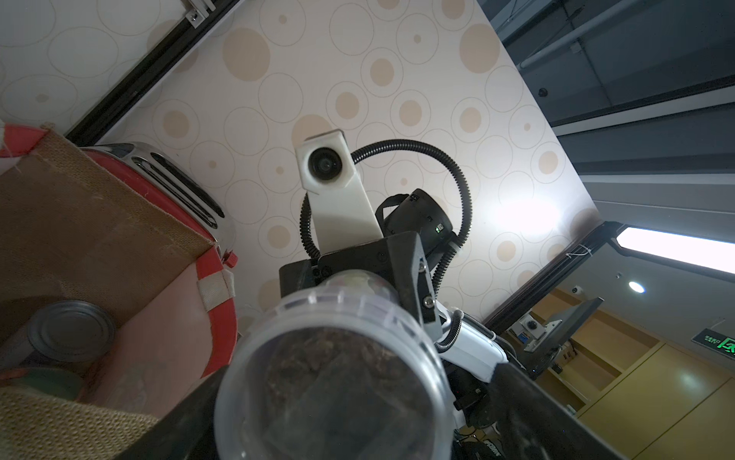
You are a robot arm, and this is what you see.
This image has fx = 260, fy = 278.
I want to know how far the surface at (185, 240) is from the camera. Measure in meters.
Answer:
0.318 meters.
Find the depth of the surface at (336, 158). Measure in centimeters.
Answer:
17.1 centimeters.
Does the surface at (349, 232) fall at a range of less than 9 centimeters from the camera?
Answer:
No.
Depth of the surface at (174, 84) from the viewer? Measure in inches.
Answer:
23.3 inches.
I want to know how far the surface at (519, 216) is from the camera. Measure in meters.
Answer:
0.725 meters.
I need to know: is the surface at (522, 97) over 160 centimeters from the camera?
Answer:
No.
